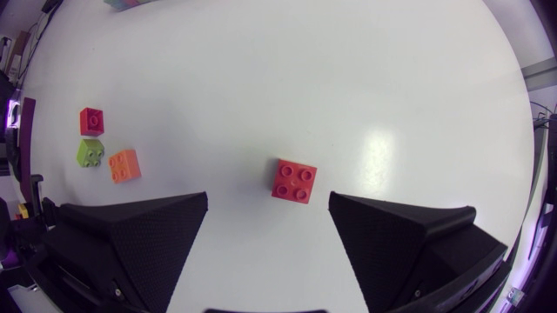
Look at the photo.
Measured in 3D, the distance from the spot at pixel (254, 307) to the spot at pixel (148, 35) is 36 cm.
A straight line from the red brick seen at (292, 181) to the spot at pixel (211, 96) would be 11 cm long.
The spot at pixel (261, 18) is at a depth of 18 cm.
The red brick seen at (292, 181) appears at a camera distance of 16 cm.
The image puts the spot at pixel (239, 52) at a depth of 18 cm.
Looking through the camera, the spot at pixel (151, 148) is about 19 cm away.
